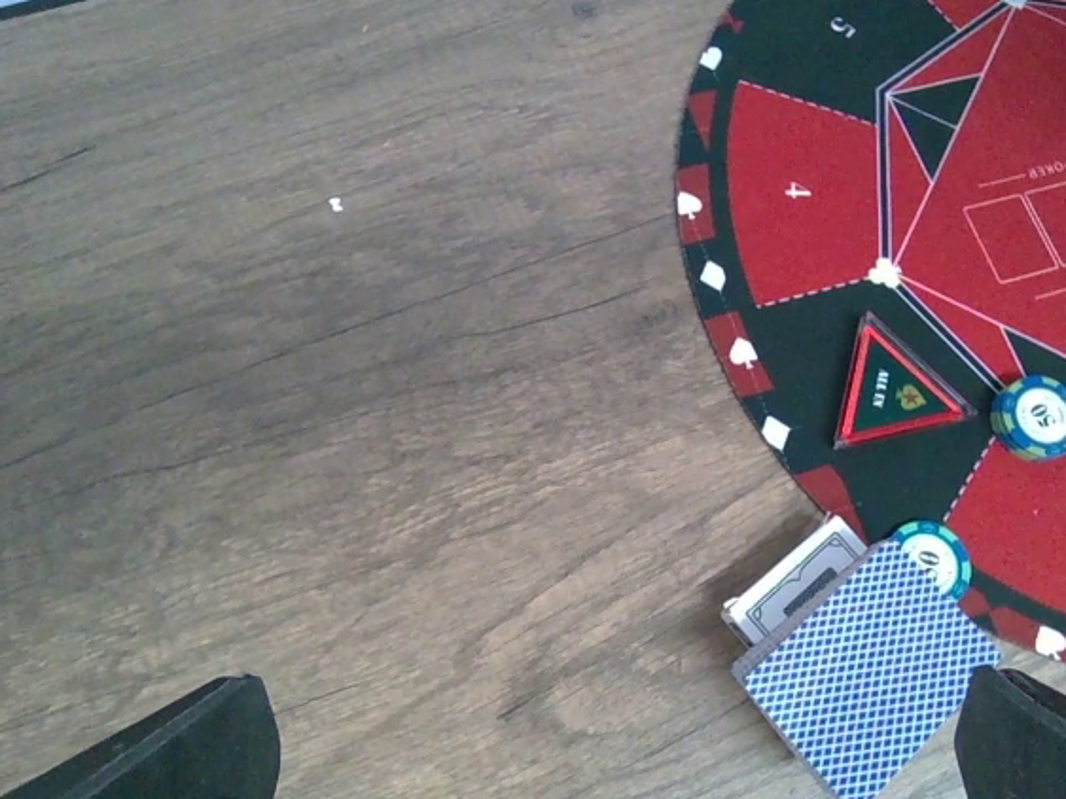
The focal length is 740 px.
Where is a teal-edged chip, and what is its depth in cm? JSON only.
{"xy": [928, 540], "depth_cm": 33.2}
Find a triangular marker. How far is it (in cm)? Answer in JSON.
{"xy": [898, 394], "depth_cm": 35.0}
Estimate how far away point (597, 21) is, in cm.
40.8
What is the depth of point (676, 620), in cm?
32.1
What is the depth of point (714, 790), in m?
0.30
